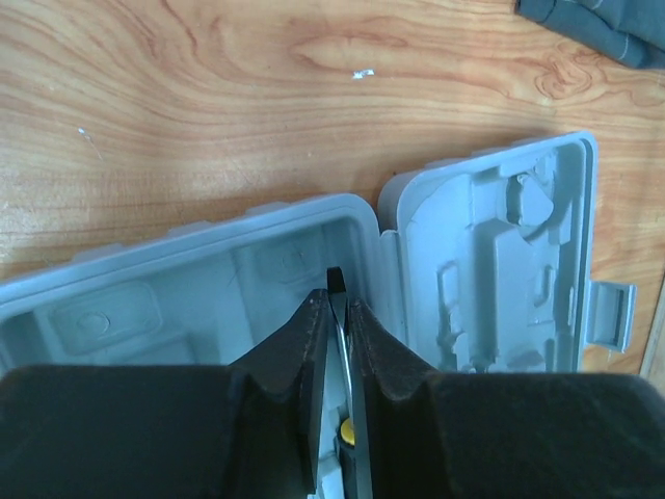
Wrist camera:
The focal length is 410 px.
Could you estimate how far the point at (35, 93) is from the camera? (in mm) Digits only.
107

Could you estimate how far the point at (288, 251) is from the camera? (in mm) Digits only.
145

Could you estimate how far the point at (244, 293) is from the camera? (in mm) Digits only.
141

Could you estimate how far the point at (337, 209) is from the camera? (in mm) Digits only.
132

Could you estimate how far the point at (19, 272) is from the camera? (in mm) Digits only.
115

